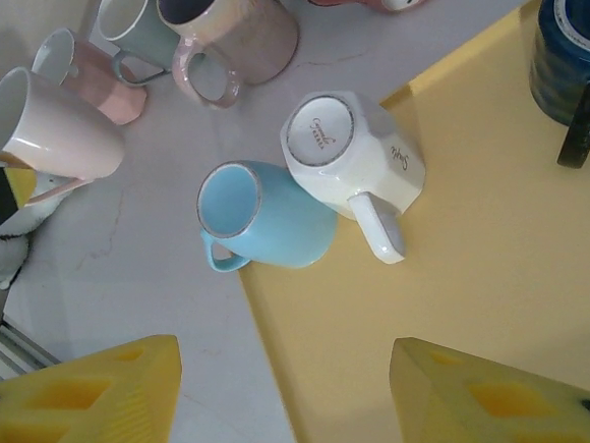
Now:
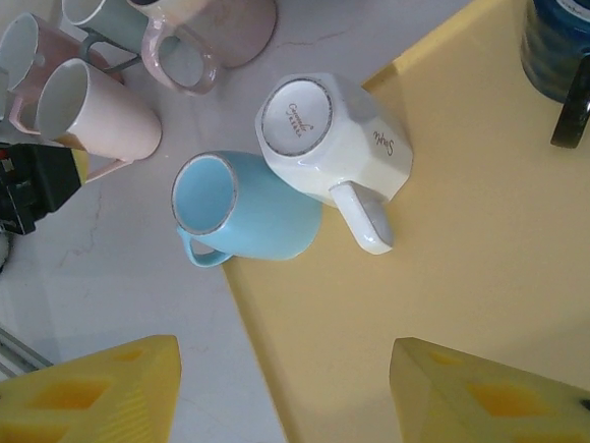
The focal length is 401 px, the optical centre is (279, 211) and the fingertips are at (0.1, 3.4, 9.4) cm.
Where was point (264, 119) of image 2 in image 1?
[290, 132]
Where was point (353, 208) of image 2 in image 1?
[369, 218]
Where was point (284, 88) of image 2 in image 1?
[309, 103]
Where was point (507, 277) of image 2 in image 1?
[514, 289]
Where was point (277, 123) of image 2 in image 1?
[301, 136]
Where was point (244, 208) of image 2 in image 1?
[266, 214]
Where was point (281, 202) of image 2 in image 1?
[300, 210]
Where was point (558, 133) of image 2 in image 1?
[564, 154]
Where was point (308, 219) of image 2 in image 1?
[324, 228]
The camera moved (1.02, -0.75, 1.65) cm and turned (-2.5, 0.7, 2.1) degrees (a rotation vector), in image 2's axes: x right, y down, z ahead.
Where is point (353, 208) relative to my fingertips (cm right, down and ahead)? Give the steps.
Same point in image 1: (369, 218)
Lens distortion: small
Without the rotation = (369, 218) rotated by (2.5, -0.7, -2.1) degrees = (364, 197)
Disparity in x = 364 - 353 = 11 px
Pixels from centre = 364 - 279 = 85 px
Depth = (focal length · move right - pixels from centre · move ahead) / disparity = (401 · 1.02 - 85 · 1.65) / 11 = (409.02 - 140.25) / 11 = 268.77 / 11 = 24.4 cm
Right of the camera = (x - centre x) · depth / focal length = (353 - 279) · 24.4 / 401 = 4.5 cm
Down from the camera = (y - centre y) · depth / focal length = (208 - 211) · 24.4 / 401 = -0.2 cm
From the fingertips = (right, down, depth) - fingertips = (4.5, -0.2, 24.4) - (0.1, 3.4, 9.4) = (4.4, -3.6, 15.0) cm
Is that point where the fingertips would close? no
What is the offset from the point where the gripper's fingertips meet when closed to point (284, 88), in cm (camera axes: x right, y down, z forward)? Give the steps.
Same point in image 1: (309, 103)
Lens distortion: small
Without the rotation = (309, 103) rotated by (2.5, -0.7, -2.1) degrees = (300, 83)
Disparity in x = 300 - 284 = 16 px
Pixels from centre = 300 - 279 = 21 px
Depth = (focal length · move right - pixels from centre · move ahead) / disparity = (401 · 1.02 - 21 · 1.65) / 16 = (409.02 - 34.65) / 16 = 374.37 / 16 = 23.4 cm
Right of the camera = (x - centre x) · depth / focal length = (284 - 279) · 23.4 / 401 = 0.3 cm
Down from the camera = (y - centre y) · depth / focal length = (88 - 211) · 23.4 / 401 = -7.2 cm
From the fingertips = (right, down, depth) - fingertips = (0.3, -7.2, 23.4) - (0.1, 3.4, 9.4) = (0.2, -10.6, 14.0) cm
Is that point where the fingertips would close? no
